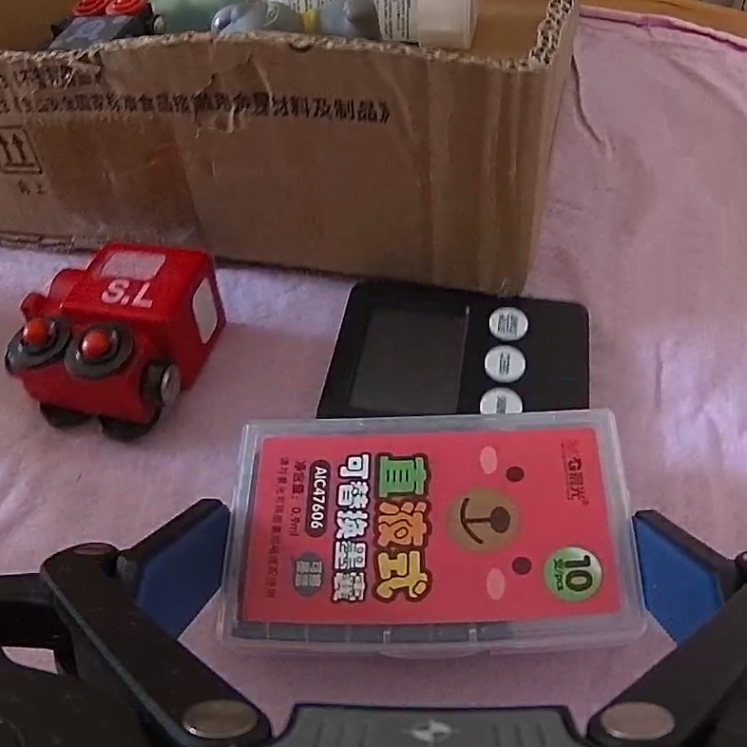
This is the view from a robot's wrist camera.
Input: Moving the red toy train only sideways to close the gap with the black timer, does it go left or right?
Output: Right
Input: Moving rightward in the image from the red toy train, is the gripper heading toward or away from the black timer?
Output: Toward
